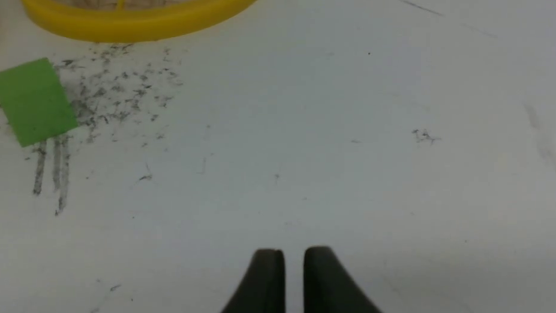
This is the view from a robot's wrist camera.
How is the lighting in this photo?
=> It is rather dim and dull, with no strong highlights.
What's the depth to pixel (478, 307)? Round it. Answer in a sentence.
=> Its depth is about 9 inches.
Quick one: pixel (333, 137) or pixel (520, 9), which is farther out from the camera? Answer in a sentence.
=> Pixel (520, 9) is more distant.
What distance is the cube at (33, 100) from the camera at? Round it. Tell me briefly.
=> Roughly 11 inches from the viewpoint.
Looking at this photo, what's the depth of pixel (453, 188)? Round it. Tell me briefly.
=> 10 inches or so.
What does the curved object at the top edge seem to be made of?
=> Its rim looks like smooth plastic.
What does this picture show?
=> A pale, scuffed surface with a green block at the left, part of a yellow curved rim at the top, and dark gripper tips at the bottom edge.
